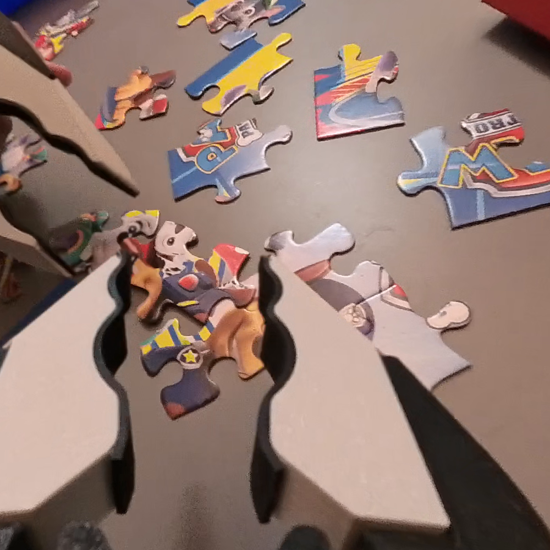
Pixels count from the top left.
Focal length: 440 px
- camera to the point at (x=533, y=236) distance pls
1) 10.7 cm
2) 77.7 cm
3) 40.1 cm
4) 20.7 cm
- 4)
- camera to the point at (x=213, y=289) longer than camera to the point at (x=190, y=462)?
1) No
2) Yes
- 2)
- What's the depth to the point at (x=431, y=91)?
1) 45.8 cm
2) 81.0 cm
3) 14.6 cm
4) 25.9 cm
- 4)
